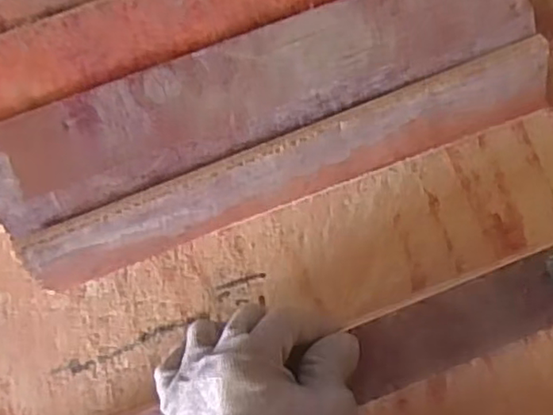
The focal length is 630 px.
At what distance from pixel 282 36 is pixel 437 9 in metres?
0.10

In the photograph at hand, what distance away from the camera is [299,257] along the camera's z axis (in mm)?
461

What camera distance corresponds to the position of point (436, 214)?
1.510 feet

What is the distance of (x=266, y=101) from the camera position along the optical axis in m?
0.40

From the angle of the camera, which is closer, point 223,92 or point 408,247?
point 223,92

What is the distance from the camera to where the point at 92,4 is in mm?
378

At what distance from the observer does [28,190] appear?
1.332 feet

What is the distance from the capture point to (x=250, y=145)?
425 mm

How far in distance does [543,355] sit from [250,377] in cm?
23.7

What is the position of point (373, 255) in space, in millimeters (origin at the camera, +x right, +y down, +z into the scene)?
(71, 36, 462)

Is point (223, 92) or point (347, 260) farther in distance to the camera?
point (347, 260)

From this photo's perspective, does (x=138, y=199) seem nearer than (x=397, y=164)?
Yes

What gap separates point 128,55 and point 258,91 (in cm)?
8.1

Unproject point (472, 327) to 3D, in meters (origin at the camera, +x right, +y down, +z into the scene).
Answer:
(0.125, 0.077, 0.395)

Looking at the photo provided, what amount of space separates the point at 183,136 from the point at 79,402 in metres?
0.21

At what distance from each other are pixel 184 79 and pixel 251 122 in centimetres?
5.2

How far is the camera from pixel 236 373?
337 millimetres

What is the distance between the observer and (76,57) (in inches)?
15.39

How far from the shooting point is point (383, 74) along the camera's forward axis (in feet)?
1.37

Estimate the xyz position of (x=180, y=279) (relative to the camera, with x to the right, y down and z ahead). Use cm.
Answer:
(-6.9, 5.2, 46.5)

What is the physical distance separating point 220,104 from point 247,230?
107mm
